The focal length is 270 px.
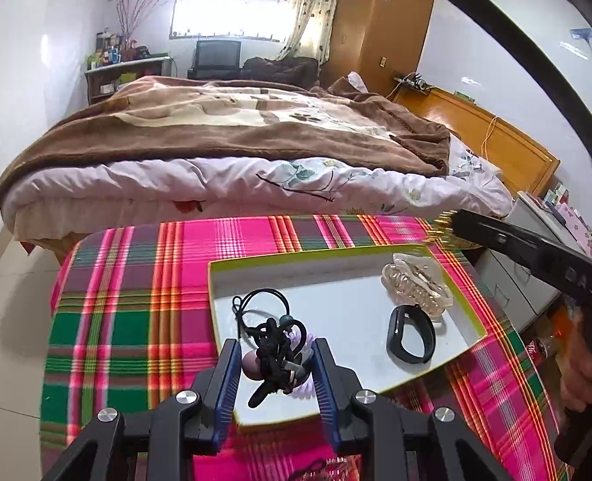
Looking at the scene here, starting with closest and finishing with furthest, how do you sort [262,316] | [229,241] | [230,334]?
[230,334]
[262,316]
[229,241]

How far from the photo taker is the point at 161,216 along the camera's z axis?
55.6 cm

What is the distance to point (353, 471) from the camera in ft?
0.467

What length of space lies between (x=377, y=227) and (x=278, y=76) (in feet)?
7.054

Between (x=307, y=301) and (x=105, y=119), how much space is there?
0.764 metres

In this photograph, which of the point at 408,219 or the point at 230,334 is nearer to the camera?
the point at 230,334

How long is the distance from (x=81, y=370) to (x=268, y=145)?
0.667 meters

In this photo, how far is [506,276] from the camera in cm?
86.4

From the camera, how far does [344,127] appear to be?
1.082 m

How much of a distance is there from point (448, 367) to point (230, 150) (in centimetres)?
61.4

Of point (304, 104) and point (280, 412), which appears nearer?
point (280, 412)

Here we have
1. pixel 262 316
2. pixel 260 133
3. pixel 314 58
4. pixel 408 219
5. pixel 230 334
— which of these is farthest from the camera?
pixel 314 58

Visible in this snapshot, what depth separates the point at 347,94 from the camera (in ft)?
5.679

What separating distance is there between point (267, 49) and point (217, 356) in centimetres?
279.2

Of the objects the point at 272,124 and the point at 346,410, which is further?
the point at 272,124

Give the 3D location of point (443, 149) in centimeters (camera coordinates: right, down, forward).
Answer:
(71.1, -45.7, 110.6)

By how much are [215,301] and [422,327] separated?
21.7cm

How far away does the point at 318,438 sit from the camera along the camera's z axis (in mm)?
162

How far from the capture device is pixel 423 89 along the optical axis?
1.642 metres

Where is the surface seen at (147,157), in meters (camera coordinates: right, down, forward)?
(-0.338, -0.204, 0.537)

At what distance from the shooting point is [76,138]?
0.496 m

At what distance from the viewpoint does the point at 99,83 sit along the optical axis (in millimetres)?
1577

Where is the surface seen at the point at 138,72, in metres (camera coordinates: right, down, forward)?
(-1.310, -1.543, 1.701)
